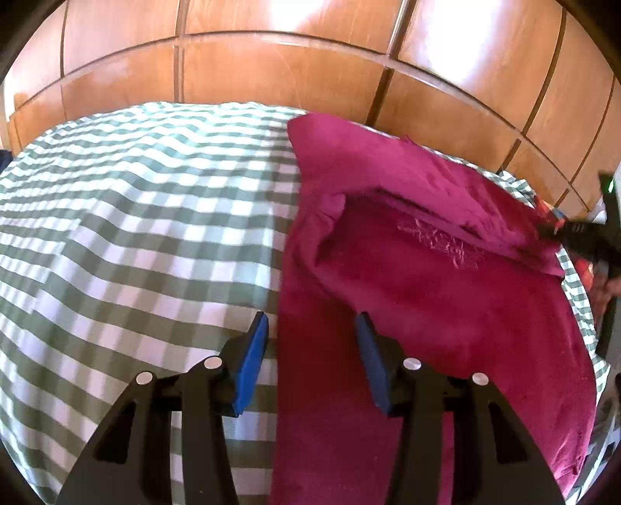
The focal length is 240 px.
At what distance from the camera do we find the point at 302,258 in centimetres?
14.6

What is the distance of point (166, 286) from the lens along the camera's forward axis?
132 millimetres

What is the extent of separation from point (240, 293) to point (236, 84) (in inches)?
15.70

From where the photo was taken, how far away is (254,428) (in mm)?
96

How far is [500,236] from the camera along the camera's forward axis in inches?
7.09

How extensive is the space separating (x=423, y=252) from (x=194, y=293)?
0.539 ft

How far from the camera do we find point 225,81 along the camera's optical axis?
0.33 meters

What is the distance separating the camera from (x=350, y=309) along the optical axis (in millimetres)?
136

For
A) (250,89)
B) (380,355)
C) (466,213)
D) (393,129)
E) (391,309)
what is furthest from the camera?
(393,129)

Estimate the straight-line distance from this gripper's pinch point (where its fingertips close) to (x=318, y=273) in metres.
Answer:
0.03

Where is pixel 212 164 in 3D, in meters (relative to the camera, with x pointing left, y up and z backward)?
(0.095, 0.092, -0.209)

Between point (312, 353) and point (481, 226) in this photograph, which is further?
point (481, 226)

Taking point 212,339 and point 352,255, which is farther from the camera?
point 352,255

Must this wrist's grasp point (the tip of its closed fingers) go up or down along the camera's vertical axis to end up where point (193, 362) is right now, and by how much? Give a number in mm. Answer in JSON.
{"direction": "down", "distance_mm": 22}

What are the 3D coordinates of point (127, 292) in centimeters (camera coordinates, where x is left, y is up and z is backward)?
(11.8, -2.2, -12.1)

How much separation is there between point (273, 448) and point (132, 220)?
186 mm

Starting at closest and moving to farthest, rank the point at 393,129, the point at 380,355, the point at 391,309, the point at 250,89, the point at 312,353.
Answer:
the point at 380,355 → the point at 312,353 → the point at 391,309 → the point at 250,89 → the point at 393,129

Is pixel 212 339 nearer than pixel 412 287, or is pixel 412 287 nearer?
pixel 212 339

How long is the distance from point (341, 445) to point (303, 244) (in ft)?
0.38

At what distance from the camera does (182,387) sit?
0.07m

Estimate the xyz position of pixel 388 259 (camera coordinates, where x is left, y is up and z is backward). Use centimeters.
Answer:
(-5.5, -0.1, -16.0)

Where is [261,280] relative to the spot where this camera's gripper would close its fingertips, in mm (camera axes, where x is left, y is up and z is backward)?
(30, 21, -17)

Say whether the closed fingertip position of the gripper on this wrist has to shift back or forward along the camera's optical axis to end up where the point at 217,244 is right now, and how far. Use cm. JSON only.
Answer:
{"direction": "forward", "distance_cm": 2.7}

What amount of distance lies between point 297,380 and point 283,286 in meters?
0.06

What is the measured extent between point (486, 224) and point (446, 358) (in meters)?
0.14

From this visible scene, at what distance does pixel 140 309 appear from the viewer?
11.8 centimetres

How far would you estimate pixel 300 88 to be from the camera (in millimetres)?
352
